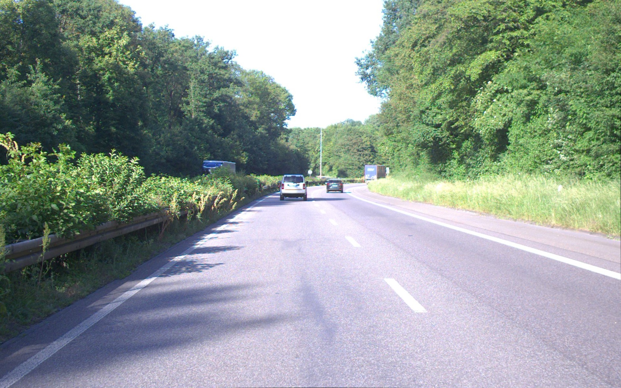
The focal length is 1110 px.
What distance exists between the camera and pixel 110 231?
723 inches

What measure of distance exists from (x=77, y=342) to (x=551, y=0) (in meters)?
53.2

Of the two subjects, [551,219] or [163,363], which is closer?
[163,363]

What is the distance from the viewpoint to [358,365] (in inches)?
358

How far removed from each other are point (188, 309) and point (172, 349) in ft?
9.78

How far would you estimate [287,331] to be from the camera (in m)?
11.0

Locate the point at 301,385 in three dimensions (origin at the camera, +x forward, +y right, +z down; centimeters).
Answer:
(813, -5, 142)

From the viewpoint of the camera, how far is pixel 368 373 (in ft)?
28.8

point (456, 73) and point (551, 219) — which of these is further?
point (456, 73)

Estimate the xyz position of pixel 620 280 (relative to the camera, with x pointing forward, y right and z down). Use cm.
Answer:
(1670, 471, 135)

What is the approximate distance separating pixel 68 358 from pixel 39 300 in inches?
131

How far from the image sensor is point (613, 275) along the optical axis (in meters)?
17.5

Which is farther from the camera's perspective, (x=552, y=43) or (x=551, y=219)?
(x=552, y=43)

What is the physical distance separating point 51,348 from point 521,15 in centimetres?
5334

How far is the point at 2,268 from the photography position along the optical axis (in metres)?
11.1

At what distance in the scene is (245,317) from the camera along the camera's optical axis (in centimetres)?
1219

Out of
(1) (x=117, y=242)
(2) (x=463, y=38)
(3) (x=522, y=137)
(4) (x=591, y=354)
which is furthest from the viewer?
(2) (x=463, y=38)

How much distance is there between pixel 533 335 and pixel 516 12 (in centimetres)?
5082

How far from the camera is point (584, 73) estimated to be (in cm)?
4703

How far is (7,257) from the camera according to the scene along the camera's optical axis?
10.9 meters

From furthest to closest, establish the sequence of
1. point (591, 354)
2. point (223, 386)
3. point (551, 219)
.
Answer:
point (551, 219) > point (591, 354) > point (223, 386)

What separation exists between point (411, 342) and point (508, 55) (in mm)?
52281

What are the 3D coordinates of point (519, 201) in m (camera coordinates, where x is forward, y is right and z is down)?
(41.85, 7.97, 0.42)
